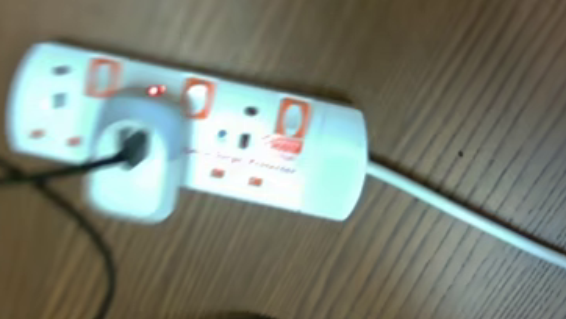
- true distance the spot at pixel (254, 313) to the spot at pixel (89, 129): 17.0 cm
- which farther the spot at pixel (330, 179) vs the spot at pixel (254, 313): The spot at pixel (254, 313)
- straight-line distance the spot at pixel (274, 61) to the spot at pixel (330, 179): 7.6 cm
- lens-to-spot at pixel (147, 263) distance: 33.9 cm
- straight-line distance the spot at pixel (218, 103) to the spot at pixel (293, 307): 15.6 cm
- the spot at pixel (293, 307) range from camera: 35.2 cm
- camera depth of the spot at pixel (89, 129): 28.5 cm
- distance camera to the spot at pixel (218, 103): 28.5 cm
